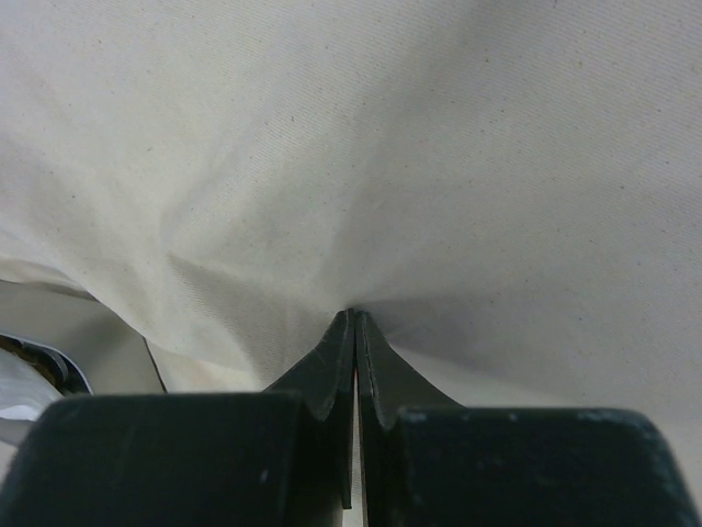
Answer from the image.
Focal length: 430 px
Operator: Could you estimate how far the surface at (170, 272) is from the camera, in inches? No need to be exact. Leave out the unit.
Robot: 6
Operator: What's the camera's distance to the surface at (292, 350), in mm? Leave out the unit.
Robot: 160
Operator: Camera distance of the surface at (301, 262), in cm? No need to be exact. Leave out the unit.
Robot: 14
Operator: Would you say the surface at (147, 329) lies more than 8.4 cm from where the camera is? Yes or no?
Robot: Yes.
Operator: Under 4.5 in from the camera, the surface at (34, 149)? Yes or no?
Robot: No.
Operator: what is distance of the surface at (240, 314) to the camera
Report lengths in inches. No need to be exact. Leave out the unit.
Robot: 6
